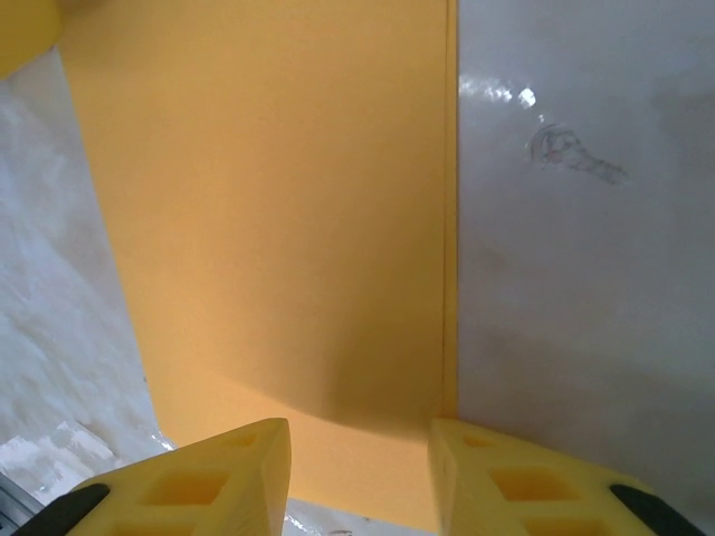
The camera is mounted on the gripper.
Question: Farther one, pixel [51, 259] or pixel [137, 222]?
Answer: Pixel [51, 259]

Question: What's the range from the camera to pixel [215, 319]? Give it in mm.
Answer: 111 mm

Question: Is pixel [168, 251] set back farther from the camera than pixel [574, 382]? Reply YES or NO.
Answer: YES

